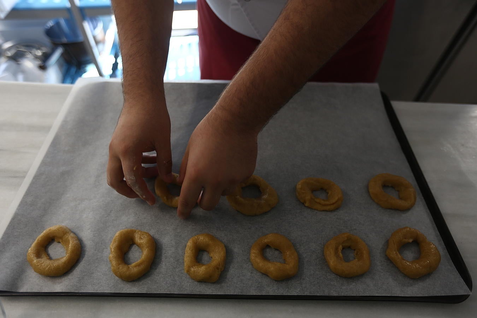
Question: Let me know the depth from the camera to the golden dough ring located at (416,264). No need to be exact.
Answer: 0.46m.

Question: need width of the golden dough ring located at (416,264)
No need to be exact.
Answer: 0.07m.

